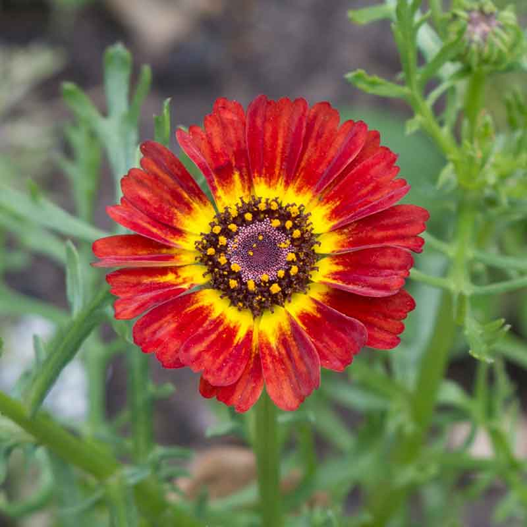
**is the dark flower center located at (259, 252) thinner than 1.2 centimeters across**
No

